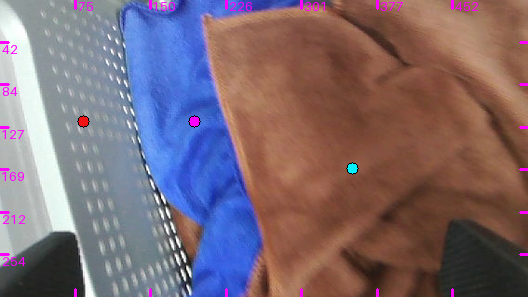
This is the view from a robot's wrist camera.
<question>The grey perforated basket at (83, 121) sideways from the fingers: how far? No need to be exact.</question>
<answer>Left 4 in</answer>
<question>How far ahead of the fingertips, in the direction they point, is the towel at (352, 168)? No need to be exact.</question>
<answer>5 in</answer>
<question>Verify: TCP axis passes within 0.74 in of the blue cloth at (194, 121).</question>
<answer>No</answer>
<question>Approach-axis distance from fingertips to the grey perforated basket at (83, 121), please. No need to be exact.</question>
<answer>5 in</answer>
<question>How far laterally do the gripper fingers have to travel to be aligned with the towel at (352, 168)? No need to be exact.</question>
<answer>Right 2 in</answer>
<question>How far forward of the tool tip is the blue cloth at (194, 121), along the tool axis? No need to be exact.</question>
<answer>7 in</answer>
